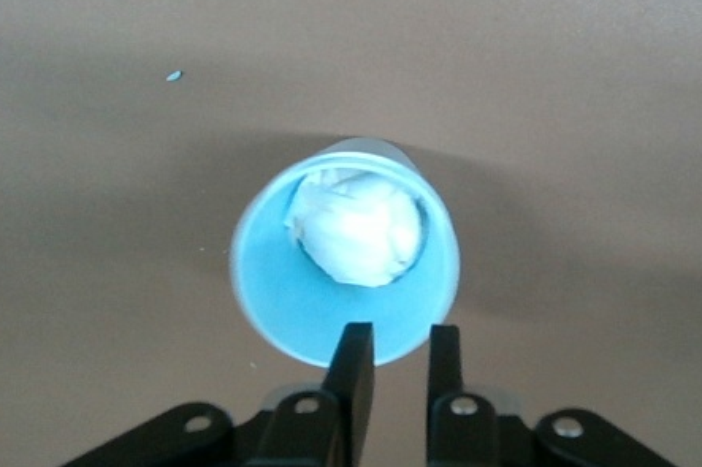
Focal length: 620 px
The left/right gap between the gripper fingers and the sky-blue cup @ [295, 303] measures 4.6 centimetres to the left.
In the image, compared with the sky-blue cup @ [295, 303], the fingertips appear lower.
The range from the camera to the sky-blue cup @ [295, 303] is 24.1 centimetres.
